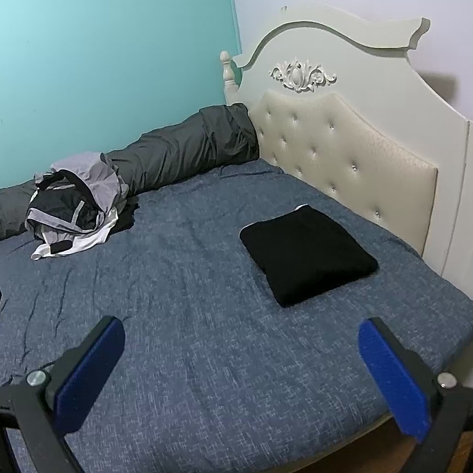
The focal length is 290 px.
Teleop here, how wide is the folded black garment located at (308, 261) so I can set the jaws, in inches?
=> I'd put it at 8.6 in.
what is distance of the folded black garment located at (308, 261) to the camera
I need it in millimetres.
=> About 564 mm.
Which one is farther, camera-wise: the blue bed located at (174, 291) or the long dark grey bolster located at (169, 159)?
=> That's the long dark grey bolster.
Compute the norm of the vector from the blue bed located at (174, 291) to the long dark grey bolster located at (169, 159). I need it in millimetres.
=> It comes to 724 mm.
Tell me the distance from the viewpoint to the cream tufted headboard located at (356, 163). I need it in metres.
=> I'd say 0.667 m.
